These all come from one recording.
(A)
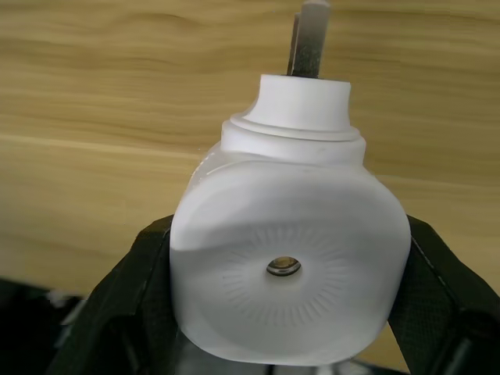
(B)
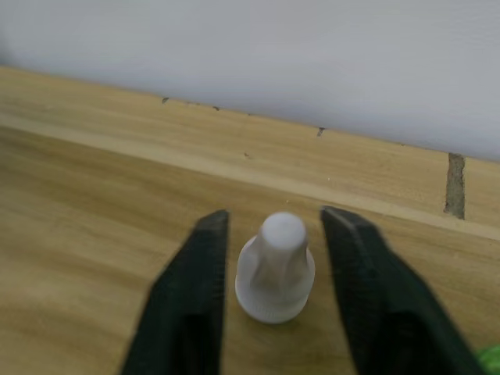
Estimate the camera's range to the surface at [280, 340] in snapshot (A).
Approx. 7.9 cm.
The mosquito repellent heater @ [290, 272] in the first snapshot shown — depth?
Approx. 7.6 cm.
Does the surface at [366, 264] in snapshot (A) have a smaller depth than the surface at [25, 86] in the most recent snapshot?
Yes.
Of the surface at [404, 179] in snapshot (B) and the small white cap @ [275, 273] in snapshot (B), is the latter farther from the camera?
No.
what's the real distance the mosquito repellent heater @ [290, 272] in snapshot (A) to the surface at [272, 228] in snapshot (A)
Approx. 1.8 cm.
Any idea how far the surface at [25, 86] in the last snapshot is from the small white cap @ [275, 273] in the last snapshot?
Approx. 21.2 cm.
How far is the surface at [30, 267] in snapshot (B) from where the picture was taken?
Approx. 11.9 cm.
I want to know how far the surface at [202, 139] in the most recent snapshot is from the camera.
Approx. 17.4 cm.
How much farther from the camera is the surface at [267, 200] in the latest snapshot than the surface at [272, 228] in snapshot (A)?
8.2 cm.
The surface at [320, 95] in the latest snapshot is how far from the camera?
Approx. 20.1 cm.
